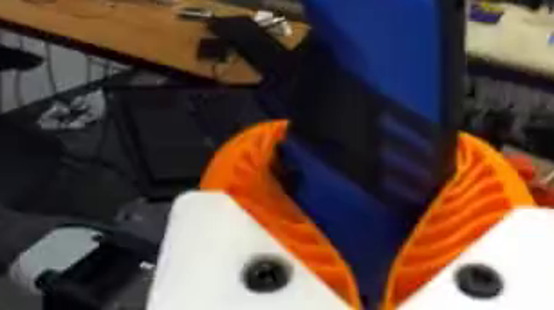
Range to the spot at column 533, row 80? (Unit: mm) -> 2047 mm
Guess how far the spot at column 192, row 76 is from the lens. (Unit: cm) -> 155 cm
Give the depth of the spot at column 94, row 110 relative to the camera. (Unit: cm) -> 293 cm
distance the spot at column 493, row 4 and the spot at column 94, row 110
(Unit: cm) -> 176 cm
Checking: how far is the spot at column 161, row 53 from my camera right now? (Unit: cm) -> 162 cm
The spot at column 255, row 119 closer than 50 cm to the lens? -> No
